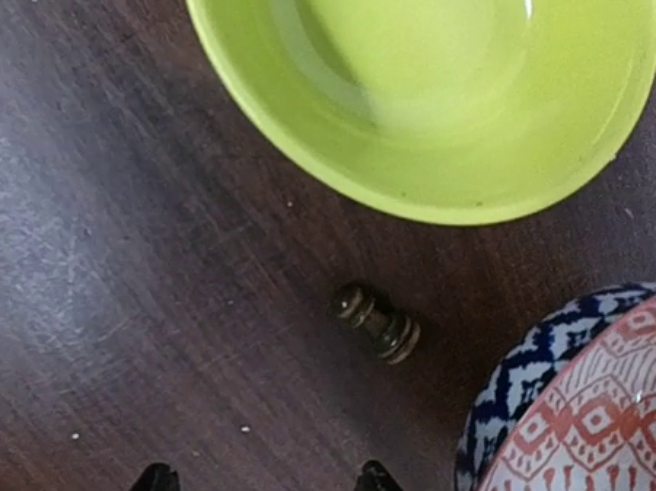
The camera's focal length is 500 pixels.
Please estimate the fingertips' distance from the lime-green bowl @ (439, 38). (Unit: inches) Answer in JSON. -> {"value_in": 4.7}
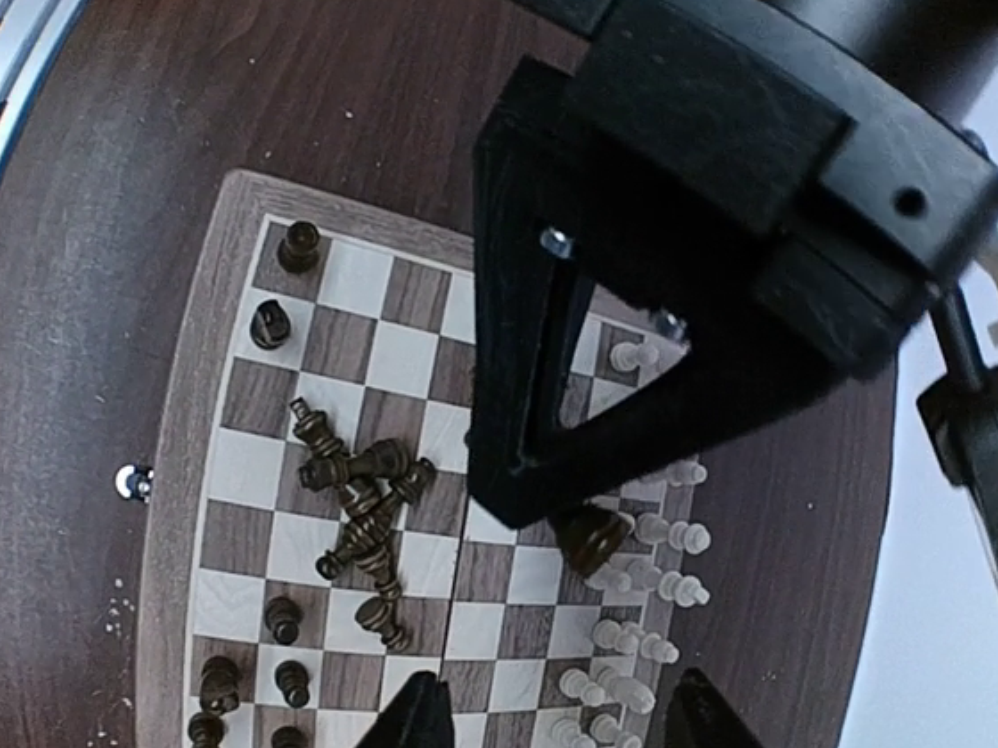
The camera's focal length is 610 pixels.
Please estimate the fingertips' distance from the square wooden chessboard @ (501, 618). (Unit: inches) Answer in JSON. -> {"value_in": 8.1}
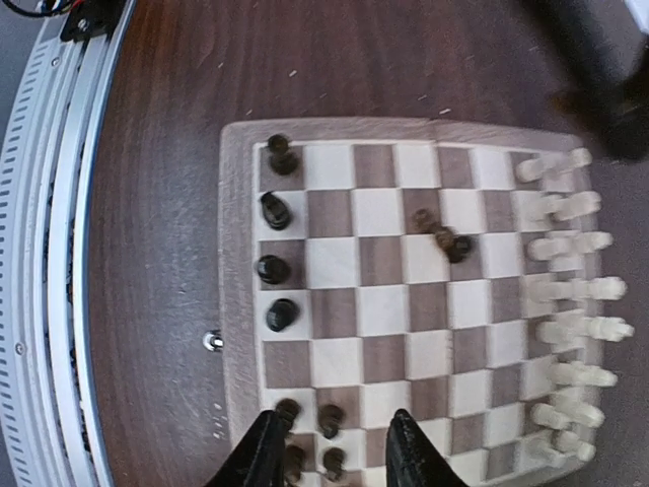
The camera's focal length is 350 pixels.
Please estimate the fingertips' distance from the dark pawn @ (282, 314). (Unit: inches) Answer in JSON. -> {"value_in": 4.2}
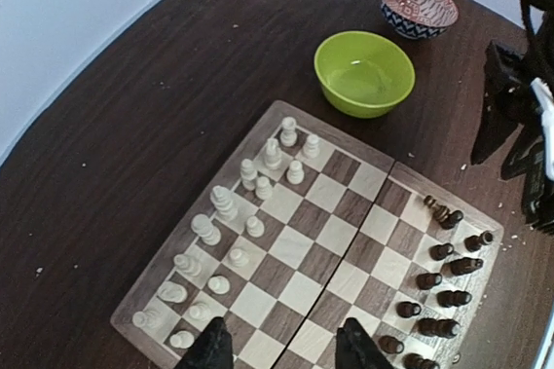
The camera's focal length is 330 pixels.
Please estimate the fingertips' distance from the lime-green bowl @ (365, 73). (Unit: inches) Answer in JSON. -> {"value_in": 13.6}
